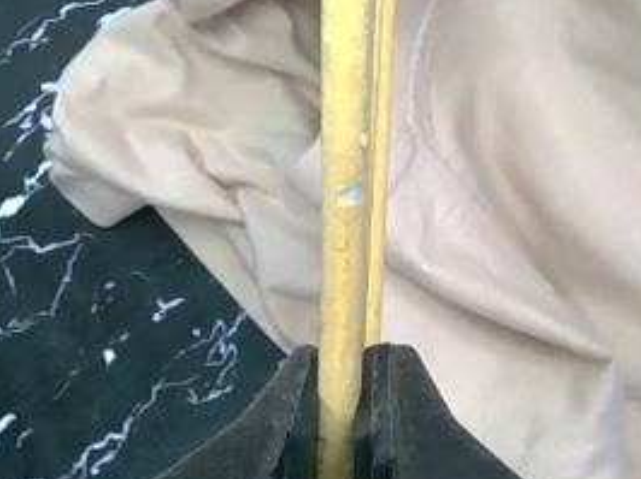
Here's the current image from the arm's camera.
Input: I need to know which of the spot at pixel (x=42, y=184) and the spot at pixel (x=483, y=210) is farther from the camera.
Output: The spot at pixel (x=42, y=184).
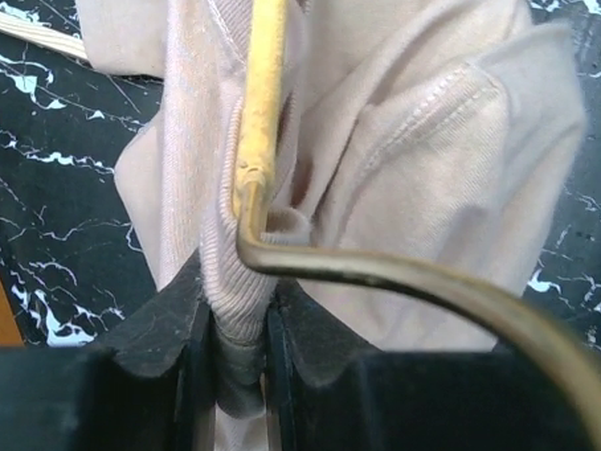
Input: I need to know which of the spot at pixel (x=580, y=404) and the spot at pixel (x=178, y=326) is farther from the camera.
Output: The spot at pixel (x=178, y=326).
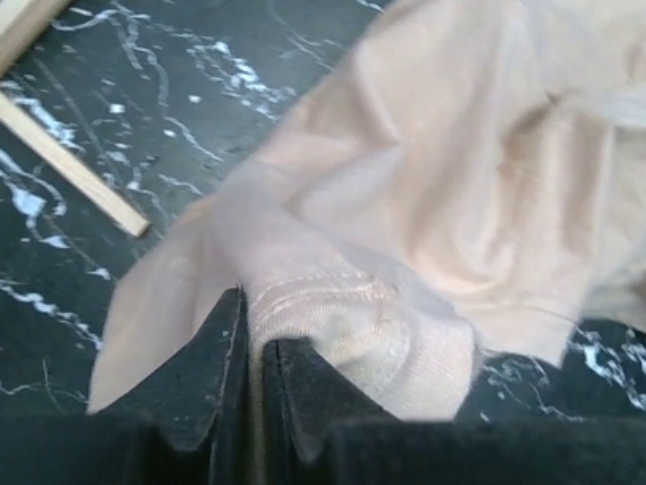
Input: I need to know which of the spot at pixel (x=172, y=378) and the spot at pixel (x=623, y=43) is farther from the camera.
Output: The spot at pixel (x=623, y=43).
